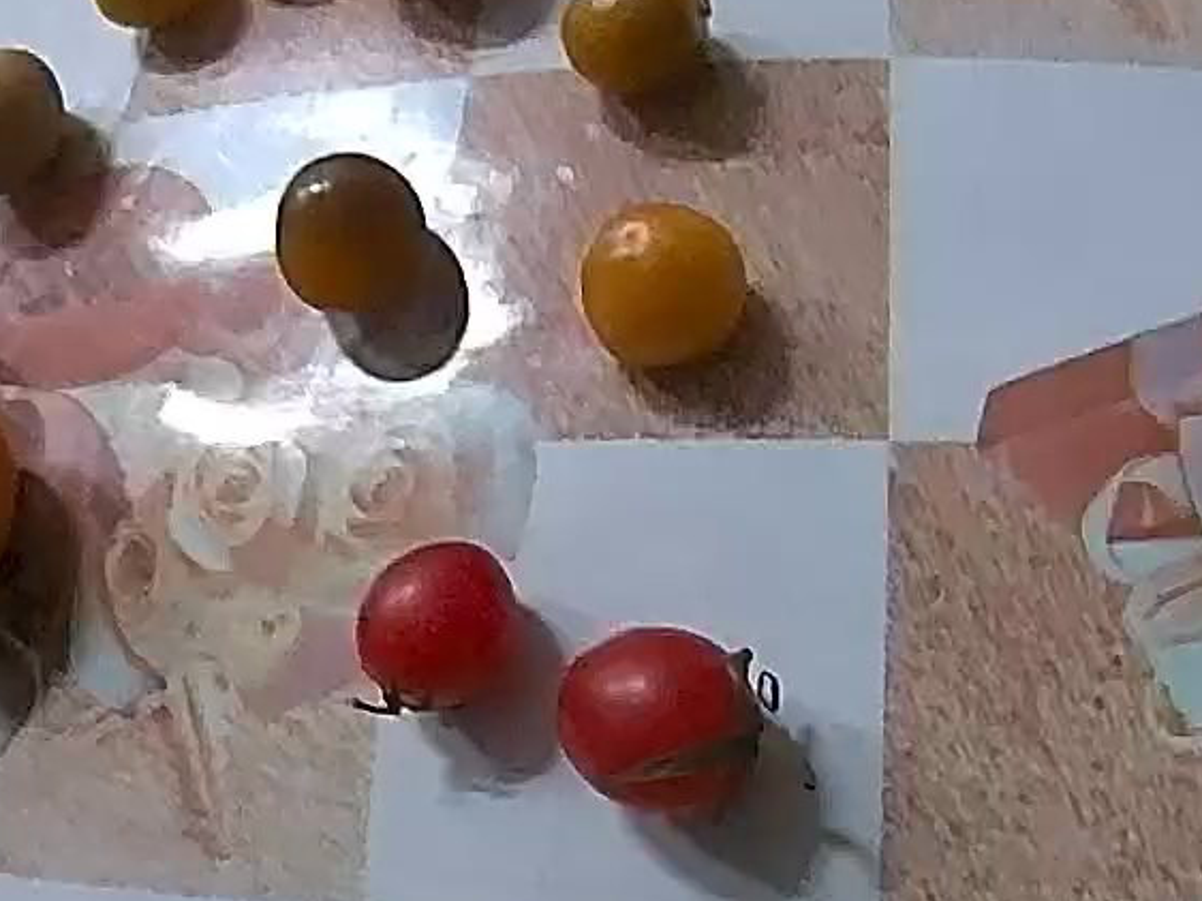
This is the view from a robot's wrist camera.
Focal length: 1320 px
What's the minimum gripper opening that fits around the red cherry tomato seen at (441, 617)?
2.0 centimeters
